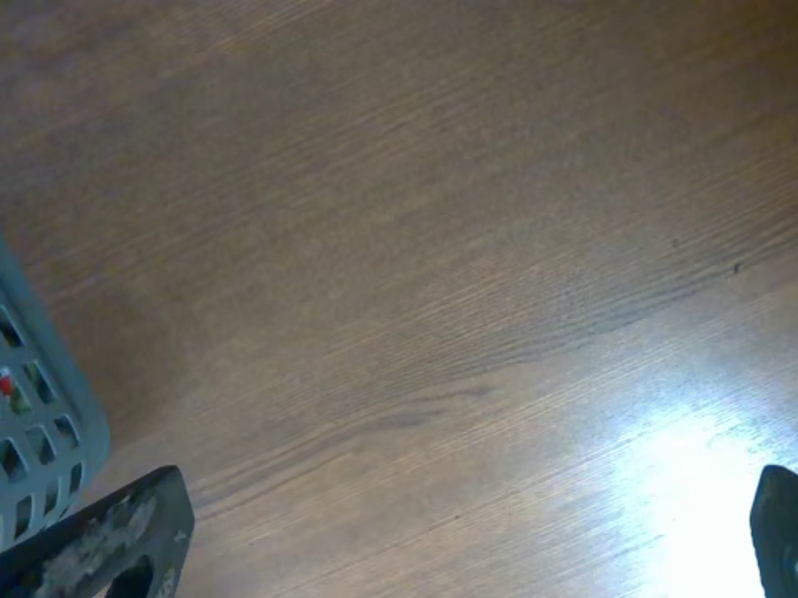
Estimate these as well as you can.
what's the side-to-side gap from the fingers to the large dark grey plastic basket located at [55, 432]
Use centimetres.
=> left by 24.1
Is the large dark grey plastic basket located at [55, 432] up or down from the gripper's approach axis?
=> down
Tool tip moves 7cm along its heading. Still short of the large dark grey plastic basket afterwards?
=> Yes.
